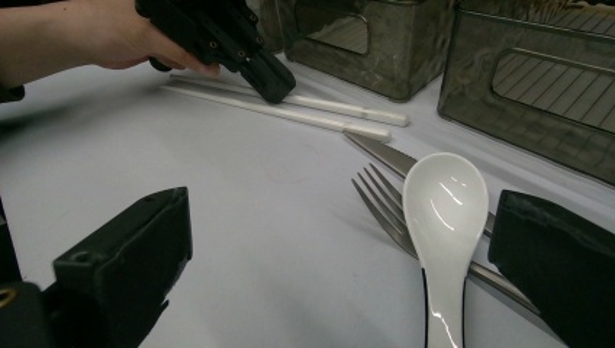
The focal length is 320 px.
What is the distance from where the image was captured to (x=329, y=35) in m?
0.27

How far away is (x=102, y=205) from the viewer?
0.729 ft

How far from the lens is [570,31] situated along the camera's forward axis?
0.492 ft

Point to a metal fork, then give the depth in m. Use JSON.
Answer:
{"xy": [395, 210], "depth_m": 0.181}

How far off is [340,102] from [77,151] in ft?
0.76

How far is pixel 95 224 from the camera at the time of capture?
8.32 inches

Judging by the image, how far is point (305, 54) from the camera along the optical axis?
0.978 ft

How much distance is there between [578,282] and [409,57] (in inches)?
7.66

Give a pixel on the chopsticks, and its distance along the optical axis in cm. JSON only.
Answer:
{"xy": [316, 118], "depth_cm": 24.4}

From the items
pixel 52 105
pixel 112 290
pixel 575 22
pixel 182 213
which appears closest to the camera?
pixel 112 290

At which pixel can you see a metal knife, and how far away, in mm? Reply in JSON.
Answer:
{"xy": [377, 151], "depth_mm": 214}

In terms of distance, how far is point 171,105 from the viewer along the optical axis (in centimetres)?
30.0

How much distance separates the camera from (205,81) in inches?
12.55

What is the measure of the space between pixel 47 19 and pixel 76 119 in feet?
0.32

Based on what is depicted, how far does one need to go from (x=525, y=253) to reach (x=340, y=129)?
170mm

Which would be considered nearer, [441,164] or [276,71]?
[441,164]

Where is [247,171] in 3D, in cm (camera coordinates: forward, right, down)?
(22.2, -4.2, -0.2)

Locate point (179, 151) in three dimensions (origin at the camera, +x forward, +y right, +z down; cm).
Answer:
(25.0, -10.1, -1.9)

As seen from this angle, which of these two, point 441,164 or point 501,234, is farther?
point 441,164

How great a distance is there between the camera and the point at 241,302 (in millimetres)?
159

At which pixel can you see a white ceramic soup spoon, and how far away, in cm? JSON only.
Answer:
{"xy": [443, 218], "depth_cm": 15.6}
